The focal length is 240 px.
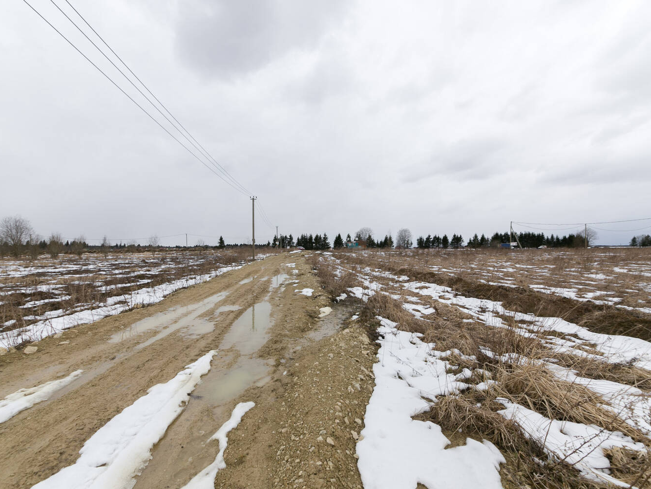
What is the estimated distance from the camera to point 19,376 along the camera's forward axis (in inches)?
157

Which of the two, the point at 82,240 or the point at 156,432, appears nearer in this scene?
the point at 156,432

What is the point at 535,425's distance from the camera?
272cm

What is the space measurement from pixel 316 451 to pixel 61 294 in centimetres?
1433

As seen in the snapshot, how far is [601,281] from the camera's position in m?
11.8

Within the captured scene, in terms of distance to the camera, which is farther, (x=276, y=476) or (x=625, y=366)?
(x=625, y=366)

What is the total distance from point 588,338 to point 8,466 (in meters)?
10.00

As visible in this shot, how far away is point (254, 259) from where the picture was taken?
3221 centimetres

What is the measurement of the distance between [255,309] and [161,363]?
161 inches

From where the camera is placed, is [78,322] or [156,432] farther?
[78,322]

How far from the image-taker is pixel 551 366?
3957 millimetres

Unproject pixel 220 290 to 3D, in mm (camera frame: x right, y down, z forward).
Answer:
(-5344, 2351, 11750)

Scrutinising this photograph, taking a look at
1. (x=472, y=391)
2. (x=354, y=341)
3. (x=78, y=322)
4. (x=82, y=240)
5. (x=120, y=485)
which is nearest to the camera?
(x=120, y=485)

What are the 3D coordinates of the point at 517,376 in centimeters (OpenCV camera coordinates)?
(260, 181, 341)

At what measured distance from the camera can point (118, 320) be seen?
6.93m

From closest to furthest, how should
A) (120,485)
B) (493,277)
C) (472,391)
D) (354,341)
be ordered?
(120,485) < (472,391) < (354,341) < (493,277)

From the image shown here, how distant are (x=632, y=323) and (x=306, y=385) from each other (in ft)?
26.9

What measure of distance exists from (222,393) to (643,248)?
66515 millimetres

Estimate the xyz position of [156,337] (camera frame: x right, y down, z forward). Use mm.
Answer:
(-4349, 2393, 5878)

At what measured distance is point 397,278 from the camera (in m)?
15.3

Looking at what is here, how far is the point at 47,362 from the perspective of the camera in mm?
4483

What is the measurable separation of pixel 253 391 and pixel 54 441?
2365 millimetres

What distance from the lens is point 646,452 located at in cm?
219
